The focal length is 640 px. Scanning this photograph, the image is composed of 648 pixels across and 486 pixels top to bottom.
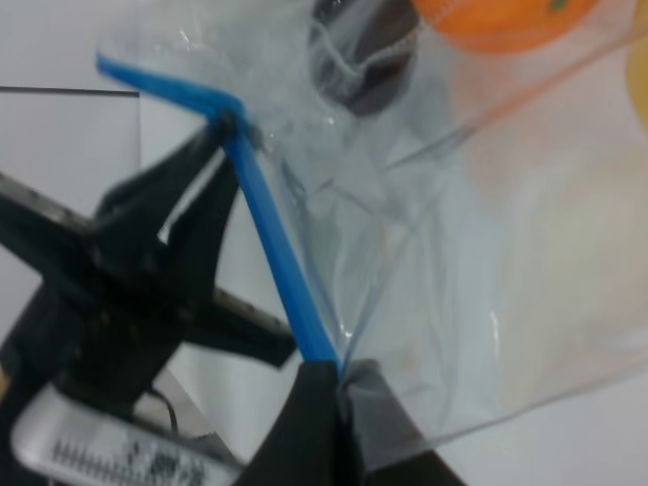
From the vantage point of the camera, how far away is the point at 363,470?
85 mm

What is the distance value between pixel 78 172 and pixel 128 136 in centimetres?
8.3

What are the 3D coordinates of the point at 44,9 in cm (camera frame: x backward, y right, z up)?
(-78.1, -33.9, 28.3)

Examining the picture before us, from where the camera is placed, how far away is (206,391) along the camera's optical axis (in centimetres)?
74.3

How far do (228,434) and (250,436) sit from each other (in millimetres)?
62

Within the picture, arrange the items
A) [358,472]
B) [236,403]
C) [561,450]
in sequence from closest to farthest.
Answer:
[358,472], [561,450], [236,403]

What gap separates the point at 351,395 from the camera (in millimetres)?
101

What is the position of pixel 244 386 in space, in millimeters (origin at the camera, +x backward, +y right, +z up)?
(-641, -80, -144)

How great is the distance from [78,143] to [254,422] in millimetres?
468

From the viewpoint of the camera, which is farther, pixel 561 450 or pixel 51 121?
pixel 51 121

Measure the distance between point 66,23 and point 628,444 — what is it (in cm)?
78.6

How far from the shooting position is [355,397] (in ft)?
0.330

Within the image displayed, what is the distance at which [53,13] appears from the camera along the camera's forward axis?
2.578ft

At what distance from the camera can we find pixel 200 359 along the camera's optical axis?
74.8 cm

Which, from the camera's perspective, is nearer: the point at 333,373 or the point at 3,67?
the point at 333,373

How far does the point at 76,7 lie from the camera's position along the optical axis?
792 millimetres

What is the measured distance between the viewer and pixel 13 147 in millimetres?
832

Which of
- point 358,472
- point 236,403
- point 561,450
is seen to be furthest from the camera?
point 236,403

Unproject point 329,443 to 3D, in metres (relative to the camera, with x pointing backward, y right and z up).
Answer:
(-0.089, 0.001, -0.028)

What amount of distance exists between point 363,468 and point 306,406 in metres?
0.016

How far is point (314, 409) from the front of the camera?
96mm

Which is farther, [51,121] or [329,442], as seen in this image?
[51,121]
